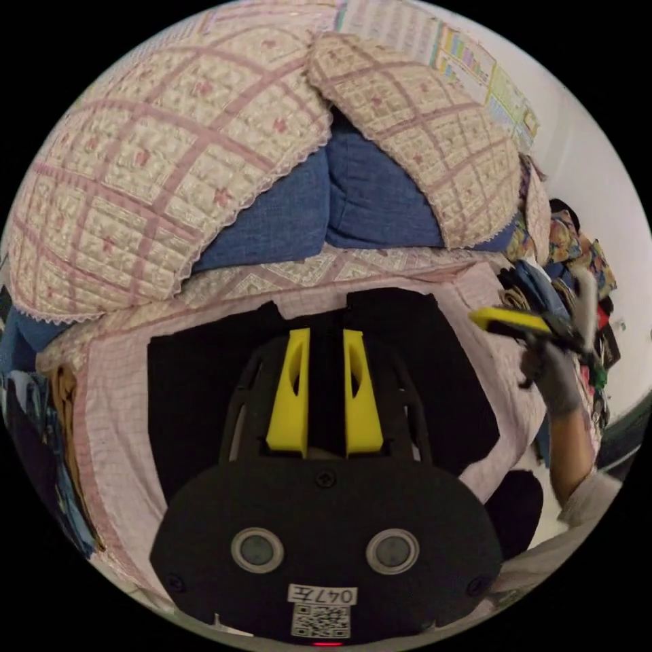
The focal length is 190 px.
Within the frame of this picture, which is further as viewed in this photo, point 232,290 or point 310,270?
point 310,270

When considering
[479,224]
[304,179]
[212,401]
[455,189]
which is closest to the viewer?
[212,401]

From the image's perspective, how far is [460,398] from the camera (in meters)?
0.365

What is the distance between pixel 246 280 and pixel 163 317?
0.868 ft

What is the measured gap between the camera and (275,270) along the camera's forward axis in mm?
560

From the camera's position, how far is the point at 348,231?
0.615m

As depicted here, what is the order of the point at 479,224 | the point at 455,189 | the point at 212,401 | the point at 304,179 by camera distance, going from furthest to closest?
the point at 479,224 → the point at 455,189 → the point at 304,179 → the point at 212,401

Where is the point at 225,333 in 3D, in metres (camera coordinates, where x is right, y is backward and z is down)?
(-0.216, -0.370, 0.005)

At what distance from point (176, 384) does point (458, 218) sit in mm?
1065

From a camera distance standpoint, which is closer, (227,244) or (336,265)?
(227,244)

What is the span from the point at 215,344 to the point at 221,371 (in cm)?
6.0

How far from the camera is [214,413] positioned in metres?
0.295

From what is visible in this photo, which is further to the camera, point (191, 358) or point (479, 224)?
point (479, 224)

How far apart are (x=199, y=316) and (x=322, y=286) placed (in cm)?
35.0

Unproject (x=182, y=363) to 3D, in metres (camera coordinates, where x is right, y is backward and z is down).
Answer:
(-0.303, -0.327, 0.066)

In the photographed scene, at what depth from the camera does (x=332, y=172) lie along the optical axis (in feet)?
1.584

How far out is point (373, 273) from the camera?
0.617 m

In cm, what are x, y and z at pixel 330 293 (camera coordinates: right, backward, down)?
(0.7, -53.2, -10.7)

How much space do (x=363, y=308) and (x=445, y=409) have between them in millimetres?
304

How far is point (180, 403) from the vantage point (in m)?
0.291

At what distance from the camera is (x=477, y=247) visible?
83.4 centimetres

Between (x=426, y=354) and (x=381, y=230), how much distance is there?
0.453 m

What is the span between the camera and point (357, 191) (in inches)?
20.11
